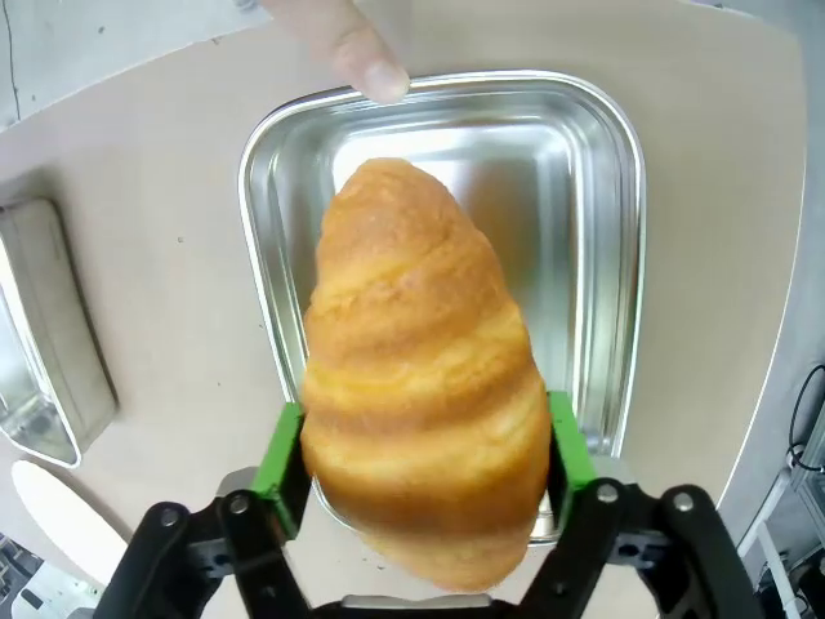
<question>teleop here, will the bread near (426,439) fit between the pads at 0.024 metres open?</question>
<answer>no</answer>
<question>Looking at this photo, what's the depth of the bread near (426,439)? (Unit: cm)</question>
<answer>In camera coordinates, the bread near (426,439) has a depth of 9.8 centimetres.</answer>
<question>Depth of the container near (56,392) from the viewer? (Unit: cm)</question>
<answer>Seen from the camera, the container near (56,392) lies at a depth of 21.9 centimetres.</answer>
